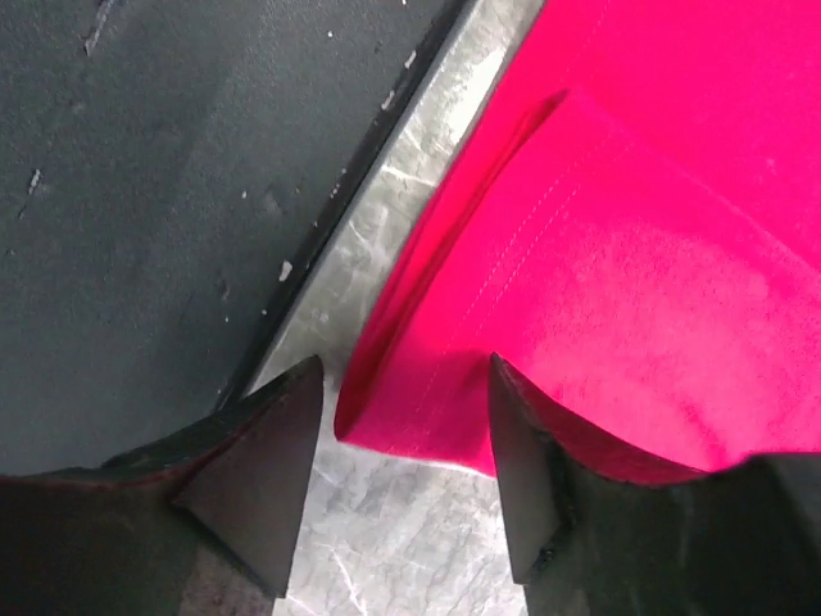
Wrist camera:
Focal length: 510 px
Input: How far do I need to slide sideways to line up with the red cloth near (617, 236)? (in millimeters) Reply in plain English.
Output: The horizontal offset in the image from the tool tip to the red cloth near (617, 236) is 63 millimeters right.
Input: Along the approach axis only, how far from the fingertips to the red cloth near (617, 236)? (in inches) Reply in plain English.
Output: For the fingertips to be even with the red cloth near (617, 236), the arm must advance 1.2 inches.
